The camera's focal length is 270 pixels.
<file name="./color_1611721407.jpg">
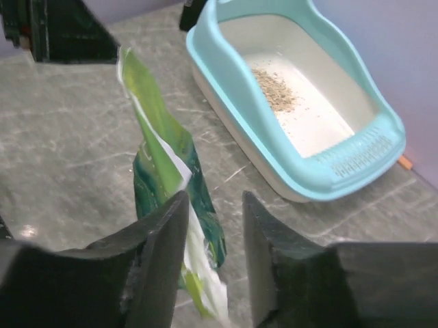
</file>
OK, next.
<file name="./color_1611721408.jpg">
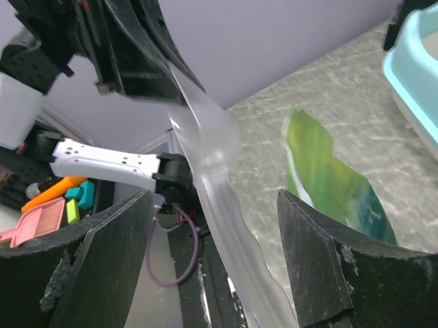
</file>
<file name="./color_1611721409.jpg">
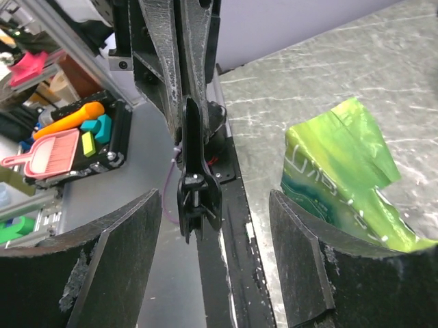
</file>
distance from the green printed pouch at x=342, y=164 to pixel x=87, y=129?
approximately 64cm
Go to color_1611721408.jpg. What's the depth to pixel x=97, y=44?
approximately 24cm
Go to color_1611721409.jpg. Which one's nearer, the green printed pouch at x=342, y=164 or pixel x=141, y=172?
the green printed pouch at x=342, y=164
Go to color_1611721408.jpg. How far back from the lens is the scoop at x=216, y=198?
approximately 18cm
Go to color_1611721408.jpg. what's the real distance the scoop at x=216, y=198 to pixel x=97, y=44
approximately 18cm
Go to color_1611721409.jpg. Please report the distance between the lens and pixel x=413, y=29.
approximately 62cm
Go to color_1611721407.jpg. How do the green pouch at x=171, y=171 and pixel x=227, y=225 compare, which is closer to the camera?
the green pouch at x=171, y=171
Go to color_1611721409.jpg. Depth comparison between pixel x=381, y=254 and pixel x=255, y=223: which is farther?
pixel x=255, y=223
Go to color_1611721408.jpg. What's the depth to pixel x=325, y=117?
approximately 63cm
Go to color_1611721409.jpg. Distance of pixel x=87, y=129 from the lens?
approximately 71cm
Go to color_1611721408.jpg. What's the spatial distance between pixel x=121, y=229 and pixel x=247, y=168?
approximately 55cm
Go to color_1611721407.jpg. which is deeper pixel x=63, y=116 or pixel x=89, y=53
pixel x=63, y=116
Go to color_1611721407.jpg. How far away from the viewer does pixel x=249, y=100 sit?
approximately 46cm
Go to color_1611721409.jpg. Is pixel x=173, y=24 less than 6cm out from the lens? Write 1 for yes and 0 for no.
0
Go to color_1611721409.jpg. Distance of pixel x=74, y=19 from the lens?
approximately 44cm
